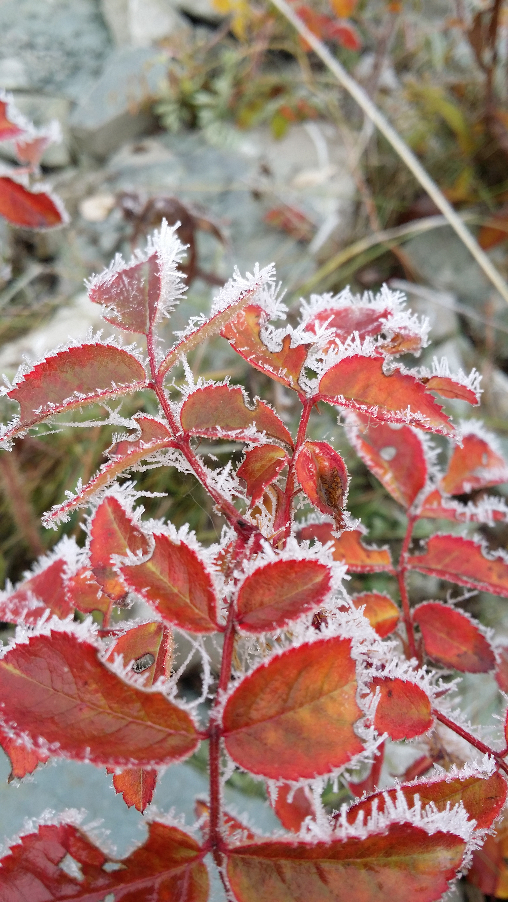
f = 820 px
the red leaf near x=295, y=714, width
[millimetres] 20 millimetres
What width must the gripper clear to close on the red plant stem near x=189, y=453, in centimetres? 0.2 centimetres
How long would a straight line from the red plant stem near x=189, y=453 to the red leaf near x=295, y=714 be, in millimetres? 49 millimetres
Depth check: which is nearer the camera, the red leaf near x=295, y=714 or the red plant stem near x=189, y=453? The red leaf
